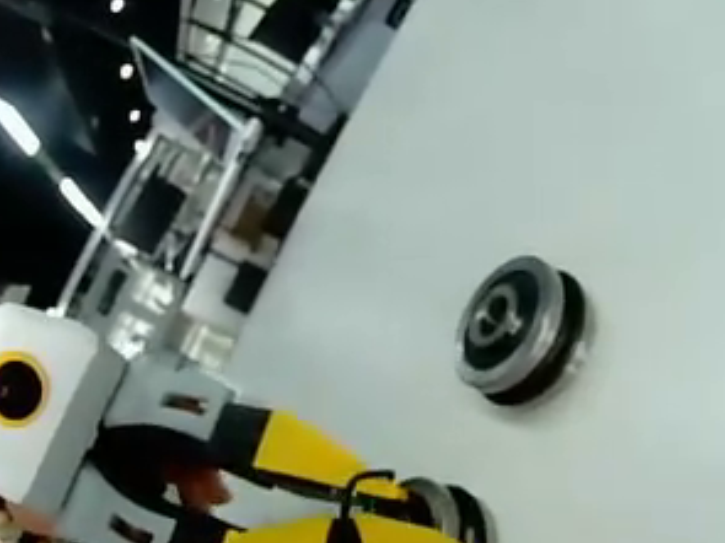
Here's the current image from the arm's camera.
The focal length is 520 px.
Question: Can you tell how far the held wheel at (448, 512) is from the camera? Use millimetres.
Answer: 125 millimeters.

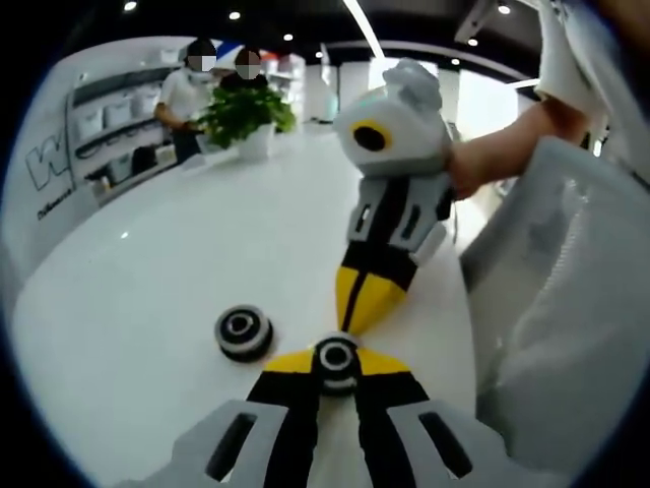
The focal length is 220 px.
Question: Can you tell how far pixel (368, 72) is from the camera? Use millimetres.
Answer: 3733 millimeters.

